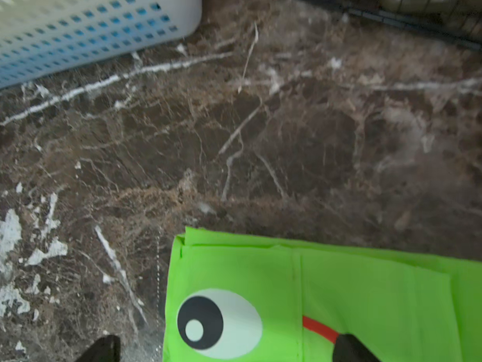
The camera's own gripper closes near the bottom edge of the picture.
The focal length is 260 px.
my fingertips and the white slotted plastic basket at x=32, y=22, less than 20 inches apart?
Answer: yep
